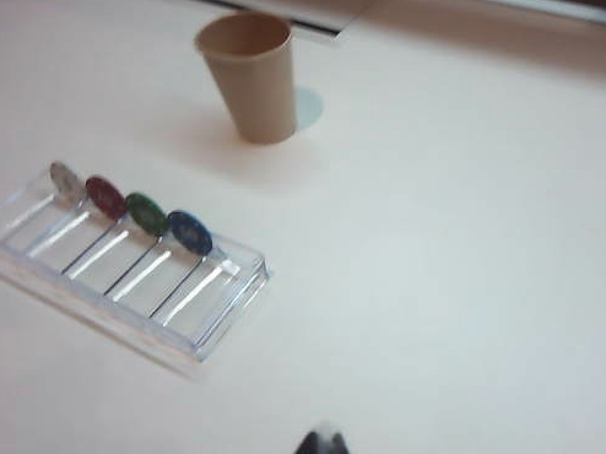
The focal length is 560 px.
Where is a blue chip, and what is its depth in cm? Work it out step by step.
Pixel: (188, 232)
Edges: (170, 212), (210, 253)
Span in the image = √((210 − 170)² + (253 − 212)²) = 57 px
Real span ≈ 3.9 cm
Distance from the camera = focal length × real span ÷ span in the image = 560 × 3.9 ÷ 57 = 38.3 cm
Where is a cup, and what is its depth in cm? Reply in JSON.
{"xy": [249, 76], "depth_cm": 42.6}
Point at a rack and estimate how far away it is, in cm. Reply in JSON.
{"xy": [125, 274], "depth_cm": 38.9}
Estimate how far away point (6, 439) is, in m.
0.32
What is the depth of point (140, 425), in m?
0.32
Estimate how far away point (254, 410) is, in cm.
32.6
